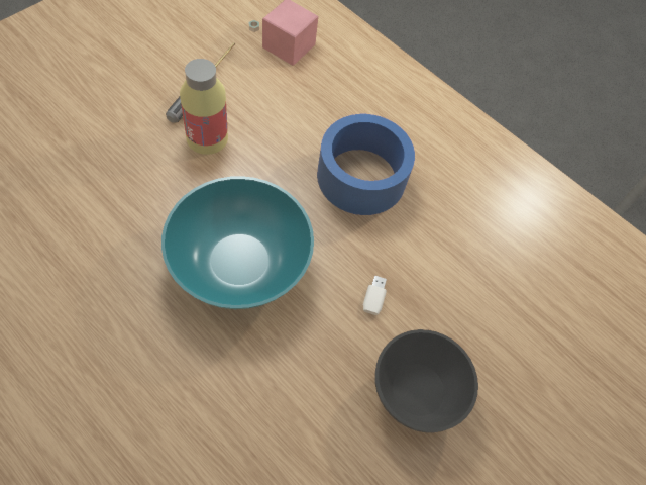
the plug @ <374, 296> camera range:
0.621 metres
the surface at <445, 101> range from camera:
0.767 metres
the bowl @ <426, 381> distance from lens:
0.588 metres
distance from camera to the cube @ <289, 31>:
0.733 metres
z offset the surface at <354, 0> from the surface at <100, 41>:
1.405 metres
